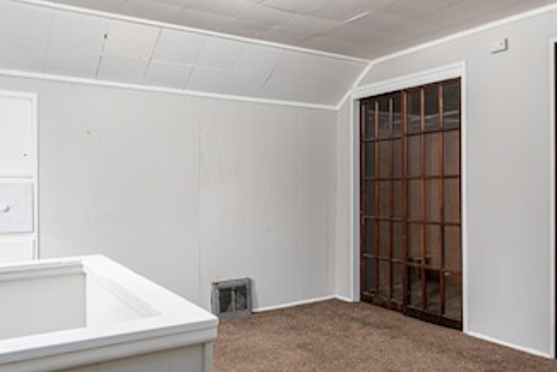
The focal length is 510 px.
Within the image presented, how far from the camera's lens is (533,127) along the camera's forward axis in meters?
3.31

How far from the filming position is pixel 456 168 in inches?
157

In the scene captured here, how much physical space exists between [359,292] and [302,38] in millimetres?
2509

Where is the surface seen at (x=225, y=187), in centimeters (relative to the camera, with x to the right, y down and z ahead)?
(-45, 1, 475)

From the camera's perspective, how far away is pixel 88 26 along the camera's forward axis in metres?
3.74

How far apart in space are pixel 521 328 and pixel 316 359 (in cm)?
145

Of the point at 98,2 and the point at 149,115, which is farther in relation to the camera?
the point at 149,115

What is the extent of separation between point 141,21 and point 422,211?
8.75ft

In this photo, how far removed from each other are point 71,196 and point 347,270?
8.51 feet

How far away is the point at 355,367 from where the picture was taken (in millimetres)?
3282

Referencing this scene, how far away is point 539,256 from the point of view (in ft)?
10.8

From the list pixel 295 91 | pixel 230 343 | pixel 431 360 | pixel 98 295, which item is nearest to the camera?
pixel 98 295

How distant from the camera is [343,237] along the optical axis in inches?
204

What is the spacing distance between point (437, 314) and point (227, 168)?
225cm

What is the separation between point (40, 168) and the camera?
4.01 m

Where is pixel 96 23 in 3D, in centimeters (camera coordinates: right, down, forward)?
(-123, -113, 374)

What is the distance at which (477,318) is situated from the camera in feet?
12.3

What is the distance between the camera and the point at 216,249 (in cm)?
472

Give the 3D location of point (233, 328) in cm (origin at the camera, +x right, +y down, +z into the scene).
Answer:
(-34, 118, 437)

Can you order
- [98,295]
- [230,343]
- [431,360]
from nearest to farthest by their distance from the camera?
1. [98,295]
2. [431,360]
3. [230,343]

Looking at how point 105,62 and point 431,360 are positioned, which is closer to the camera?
point 431,360

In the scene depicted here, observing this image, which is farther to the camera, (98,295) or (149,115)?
(149,115)

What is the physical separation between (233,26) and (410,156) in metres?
1.84
